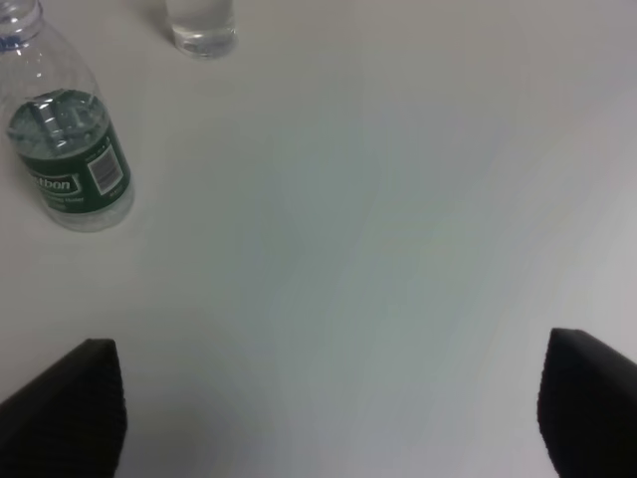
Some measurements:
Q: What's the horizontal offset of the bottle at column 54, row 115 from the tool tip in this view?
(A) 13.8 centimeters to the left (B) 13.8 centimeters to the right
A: A
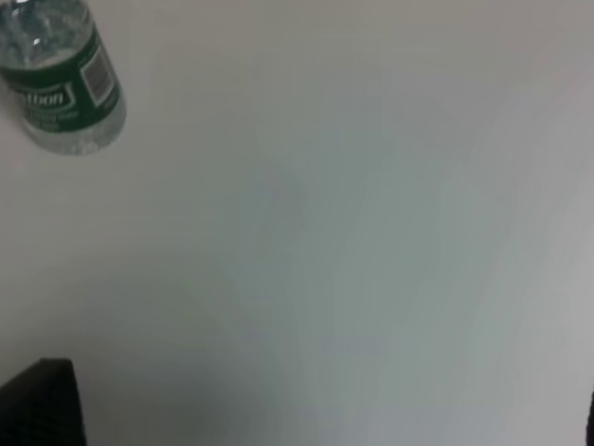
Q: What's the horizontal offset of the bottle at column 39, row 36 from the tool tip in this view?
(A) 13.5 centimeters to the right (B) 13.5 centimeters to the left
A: B
